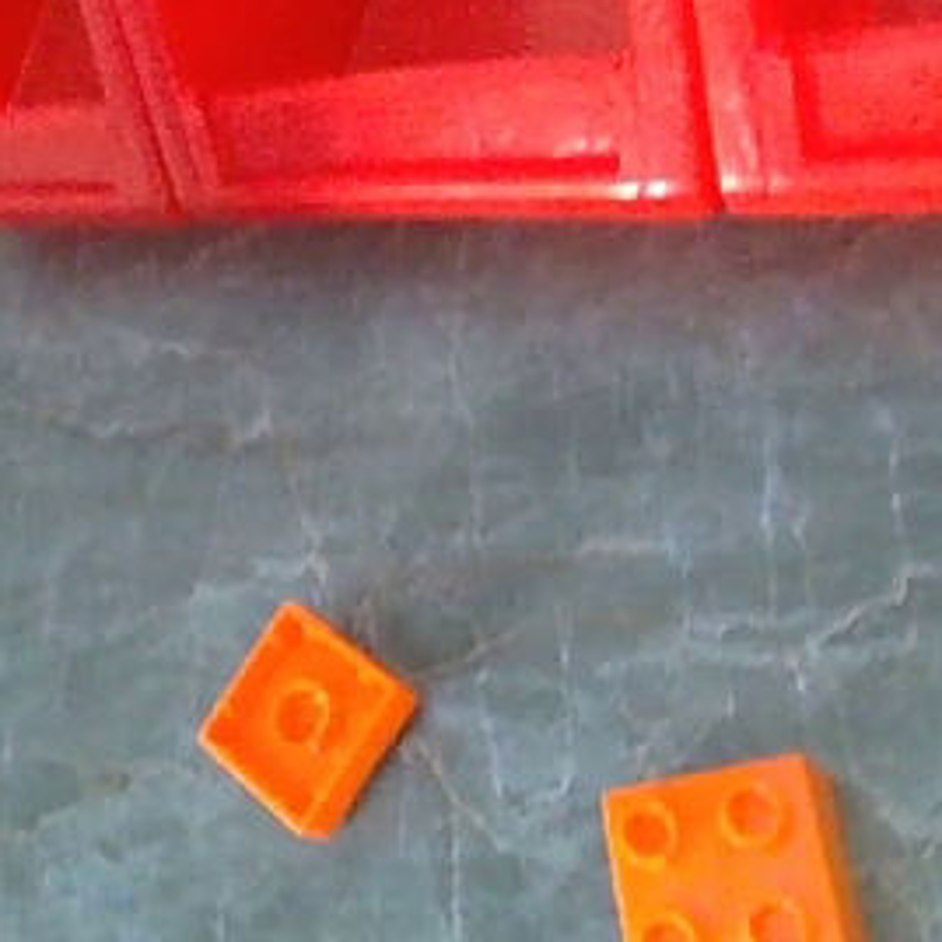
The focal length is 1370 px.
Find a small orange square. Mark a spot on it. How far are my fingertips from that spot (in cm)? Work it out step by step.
Where the fingertips would meet: pixel (376, 913), depth ~ 9.3 cm
Small orange square: pixel (306, 723), depth ~ 25.9 cm
Ahead = object depth - fingertip depth = 25.9 - 9.3 = 16.6 cm
Right of the fingertips ~ -1.3 cm
Down from the fingertips ~ 2.6 cm
Straight-line distance = sqrt(ahead**2 + right**2 + down**2) = sqrt(16.6**2 + (-1.3)**2 + 2.6**2) = 16.9 cm
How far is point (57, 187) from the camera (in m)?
0.32
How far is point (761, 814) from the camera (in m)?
0.20
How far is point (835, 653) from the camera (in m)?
0.22
